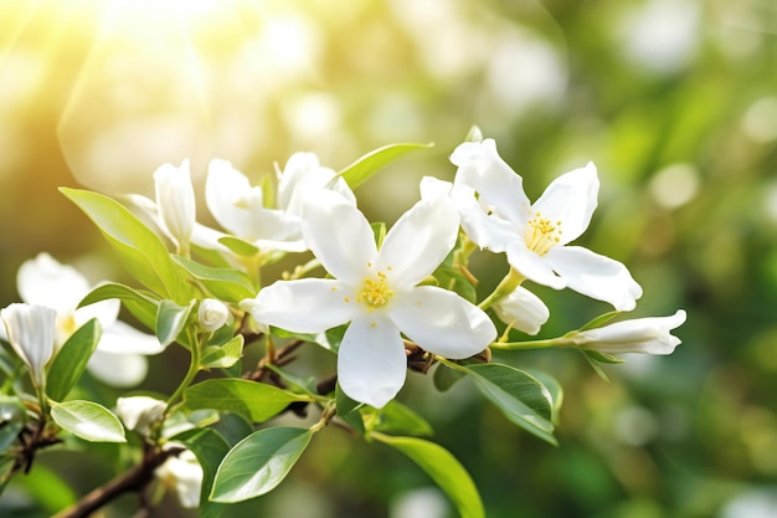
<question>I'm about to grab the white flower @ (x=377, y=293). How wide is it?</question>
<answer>0.039 m</answer>
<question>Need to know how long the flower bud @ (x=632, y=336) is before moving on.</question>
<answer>0.021 m</answer>
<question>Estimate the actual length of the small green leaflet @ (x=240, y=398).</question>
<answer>0.023 m</answer>
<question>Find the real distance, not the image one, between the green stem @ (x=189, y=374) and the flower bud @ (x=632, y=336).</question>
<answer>0.080 m</answer>
